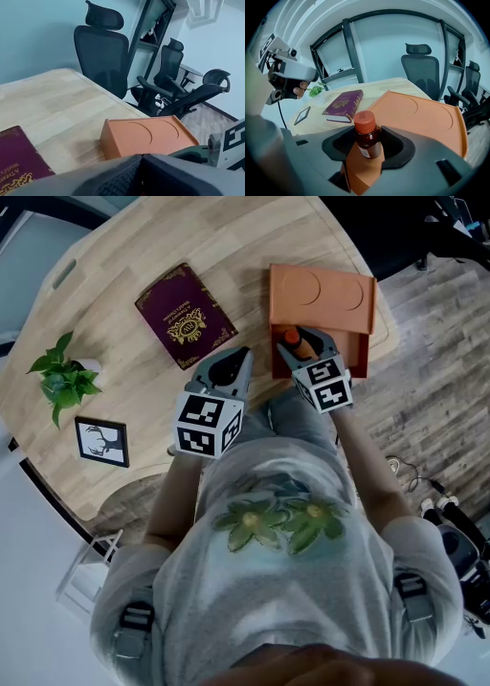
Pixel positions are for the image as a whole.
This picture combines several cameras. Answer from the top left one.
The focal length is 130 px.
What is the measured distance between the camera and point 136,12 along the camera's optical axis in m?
1.394

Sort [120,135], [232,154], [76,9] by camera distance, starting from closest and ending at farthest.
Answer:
[232,154], [120,135], [76,9]

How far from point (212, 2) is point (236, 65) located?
1601 mm

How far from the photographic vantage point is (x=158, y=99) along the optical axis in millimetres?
1426

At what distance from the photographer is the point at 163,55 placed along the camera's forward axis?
1.953m

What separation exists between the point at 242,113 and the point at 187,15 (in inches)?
107.45

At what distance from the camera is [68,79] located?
1.954 ft

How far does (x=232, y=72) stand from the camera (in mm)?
2324

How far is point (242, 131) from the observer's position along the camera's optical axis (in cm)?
12.1

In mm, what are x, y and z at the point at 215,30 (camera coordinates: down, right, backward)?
(-1615, 2161, -2299)

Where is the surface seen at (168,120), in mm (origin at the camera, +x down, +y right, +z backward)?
(77, 149, -399)

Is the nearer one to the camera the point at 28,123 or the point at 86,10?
the point at 28,123

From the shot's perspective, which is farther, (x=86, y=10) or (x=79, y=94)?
(x=86, y=10)

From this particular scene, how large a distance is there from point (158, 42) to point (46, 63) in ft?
6.614

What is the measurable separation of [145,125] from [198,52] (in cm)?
312.5

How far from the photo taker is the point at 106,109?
480 mm

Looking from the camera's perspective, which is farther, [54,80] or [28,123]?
[54,80]

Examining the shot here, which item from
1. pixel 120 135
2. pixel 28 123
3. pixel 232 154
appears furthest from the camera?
pixel 28 123

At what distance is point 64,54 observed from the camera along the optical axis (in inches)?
38.72

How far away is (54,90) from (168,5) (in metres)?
2.285

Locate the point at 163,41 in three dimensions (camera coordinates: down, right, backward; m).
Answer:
(-1.082, 0.768, -2.194)

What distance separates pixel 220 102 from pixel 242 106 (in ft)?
1.956

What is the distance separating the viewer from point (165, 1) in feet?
5.416
